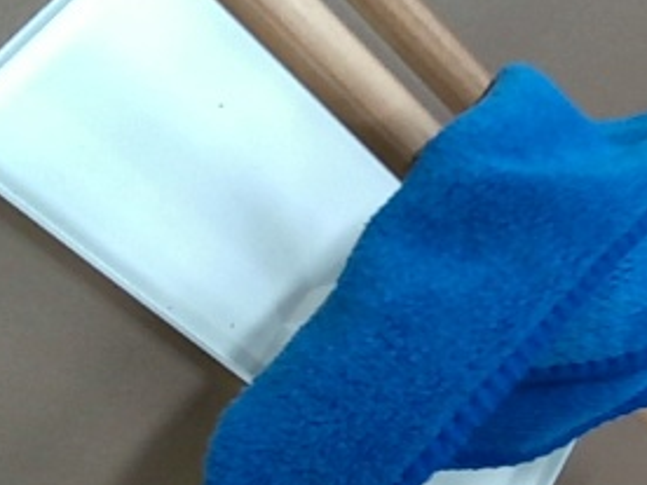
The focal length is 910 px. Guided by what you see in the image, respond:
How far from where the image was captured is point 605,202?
0.182 meters

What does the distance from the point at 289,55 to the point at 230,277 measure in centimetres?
13.2

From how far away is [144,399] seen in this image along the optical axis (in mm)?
291

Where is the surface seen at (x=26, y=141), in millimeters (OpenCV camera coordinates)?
(-87, -29, 290)

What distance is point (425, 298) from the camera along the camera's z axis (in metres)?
0.168

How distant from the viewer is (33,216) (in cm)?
28.6

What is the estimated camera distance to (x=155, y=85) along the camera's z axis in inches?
12.20

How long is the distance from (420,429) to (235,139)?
17.9cm

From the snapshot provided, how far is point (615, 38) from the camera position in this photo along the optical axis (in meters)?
0.400

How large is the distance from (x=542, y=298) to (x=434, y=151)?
39 millimetres

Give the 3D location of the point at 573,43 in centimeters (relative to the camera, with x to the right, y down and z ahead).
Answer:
(10.8, -8.7, 39.0)

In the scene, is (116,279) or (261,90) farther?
(261,90)

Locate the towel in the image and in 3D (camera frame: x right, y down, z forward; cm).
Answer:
(509, 317), at (3.5, 1.4, 16.6)

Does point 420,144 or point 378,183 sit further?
point 378,183

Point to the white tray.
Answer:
[130,153]

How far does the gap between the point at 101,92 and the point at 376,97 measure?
13.9 centimetres

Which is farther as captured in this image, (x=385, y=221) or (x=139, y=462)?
(x=139, y=462)

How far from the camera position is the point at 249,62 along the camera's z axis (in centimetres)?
32.6

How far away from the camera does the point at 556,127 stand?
0.203m
